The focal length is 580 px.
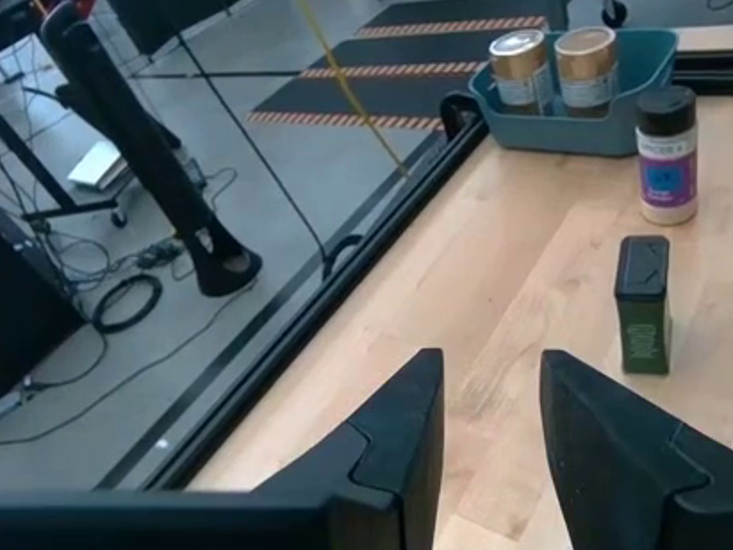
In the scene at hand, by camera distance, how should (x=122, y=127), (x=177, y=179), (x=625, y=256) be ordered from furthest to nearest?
(x=177, y=179)
(x=122, y=127)
(x=625, y=256)

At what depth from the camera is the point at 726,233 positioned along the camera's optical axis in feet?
1.47

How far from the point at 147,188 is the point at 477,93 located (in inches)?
64.09

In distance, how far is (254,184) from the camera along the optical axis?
2.76 m

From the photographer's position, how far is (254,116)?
11.076 ft

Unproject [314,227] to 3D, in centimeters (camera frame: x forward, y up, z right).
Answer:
(229.0, 18.2, -19.4)

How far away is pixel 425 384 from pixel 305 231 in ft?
7.30

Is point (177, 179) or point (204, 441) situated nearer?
point (204, 441)

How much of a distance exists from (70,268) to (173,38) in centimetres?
314.5

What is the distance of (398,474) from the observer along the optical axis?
0.06m

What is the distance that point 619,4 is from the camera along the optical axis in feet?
8.85

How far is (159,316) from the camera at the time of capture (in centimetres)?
221.6

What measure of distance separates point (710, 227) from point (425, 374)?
18.37 inches

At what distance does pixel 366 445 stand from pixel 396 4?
4.43 meters

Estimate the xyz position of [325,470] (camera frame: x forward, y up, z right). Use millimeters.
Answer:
(63, -21, -4)

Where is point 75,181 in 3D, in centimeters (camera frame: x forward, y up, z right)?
(301.2, 45.7, -141.2)

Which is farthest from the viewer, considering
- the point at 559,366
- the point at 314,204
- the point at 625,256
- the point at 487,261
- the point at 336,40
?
the point at 336,40

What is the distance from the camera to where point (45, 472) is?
1.81 metres

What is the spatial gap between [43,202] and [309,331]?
304.2 centimetres

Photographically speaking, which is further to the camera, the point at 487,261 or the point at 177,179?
the point at 177,179

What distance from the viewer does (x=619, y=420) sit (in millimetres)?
71

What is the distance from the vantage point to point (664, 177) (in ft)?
1.48

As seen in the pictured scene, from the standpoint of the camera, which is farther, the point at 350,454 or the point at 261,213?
the point at 261,213
